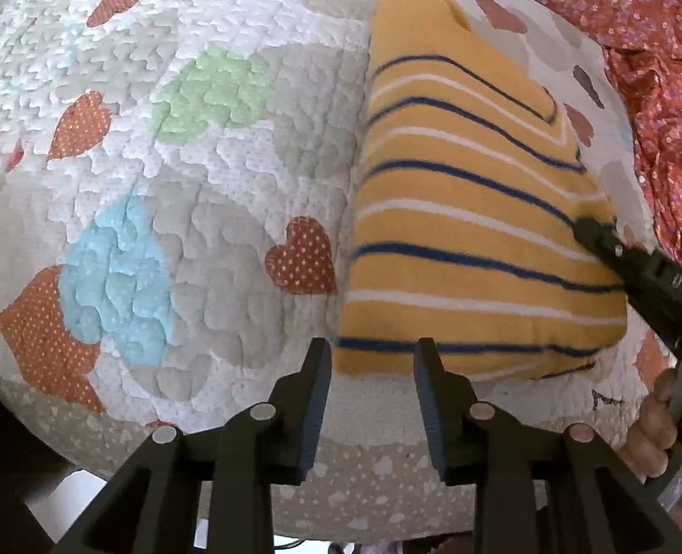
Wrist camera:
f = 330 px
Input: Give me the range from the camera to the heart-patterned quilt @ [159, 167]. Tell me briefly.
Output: The heart-patterned quilt @ [159, 167] appears at a camera distance of 0.176m.
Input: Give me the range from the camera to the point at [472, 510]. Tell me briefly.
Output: The point at [472, 510] appears at a camera distance of 0.191m.
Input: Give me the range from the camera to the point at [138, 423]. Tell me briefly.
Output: The point at [138, 423] appears at a camera distance of 0.154m.
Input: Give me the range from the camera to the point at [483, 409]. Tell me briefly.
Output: The point at [483, 409] appears at a camera distance of 0.074m.
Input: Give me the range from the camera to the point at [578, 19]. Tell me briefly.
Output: The point at [578, 19] appears at a camera distance of 0.349m.
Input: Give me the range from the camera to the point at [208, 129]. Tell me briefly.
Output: The point at [208, 129] appears at a camera distance of 0.188m.
